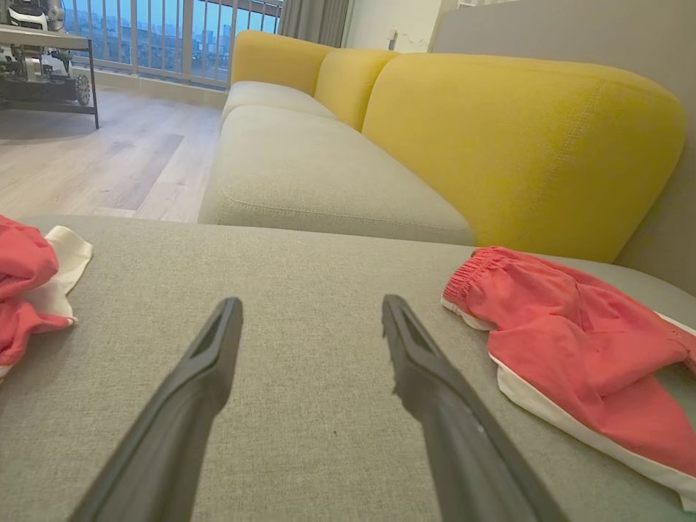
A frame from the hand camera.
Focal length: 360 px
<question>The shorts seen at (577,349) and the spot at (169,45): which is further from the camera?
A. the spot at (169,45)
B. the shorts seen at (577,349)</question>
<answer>A. the spot at (169,45)</answer>
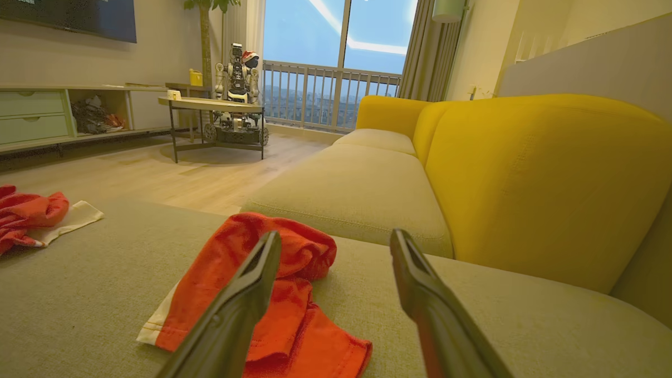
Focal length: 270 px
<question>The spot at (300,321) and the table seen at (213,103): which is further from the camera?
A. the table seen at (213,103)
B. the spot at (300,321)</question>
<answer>A. the table seen at (213,103)</answer>
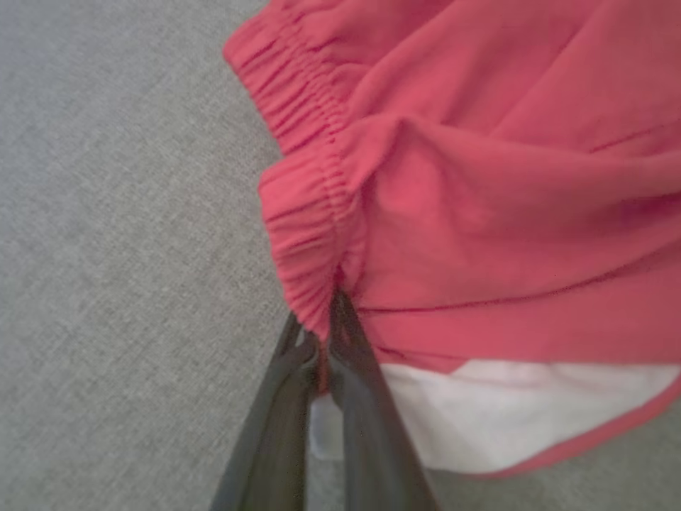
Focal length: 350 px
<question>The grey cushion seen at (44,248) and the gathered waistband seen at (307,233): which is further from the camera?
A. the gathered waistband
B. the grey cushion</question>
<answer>B. the grey cushion</answer>
